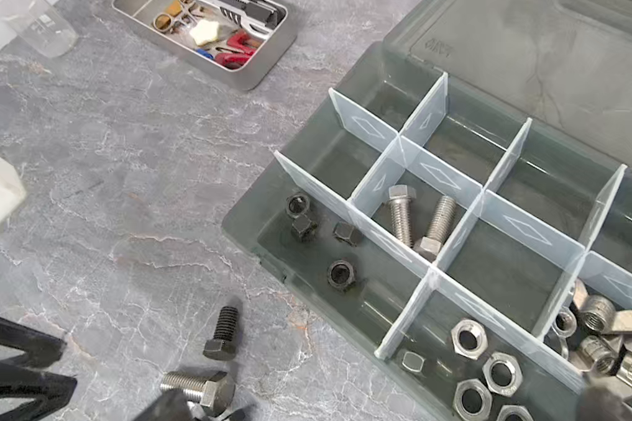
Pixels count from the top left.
Q1. Going by the picture, should the dark grey organizer box at (555, 173) be shifted right or left to make it more off-centre?
A1. Right.

Q2. Would the dark grey organizer box at (555, 173) be left of centre in a horizontally flipped copy of this image?
A2. Yes.

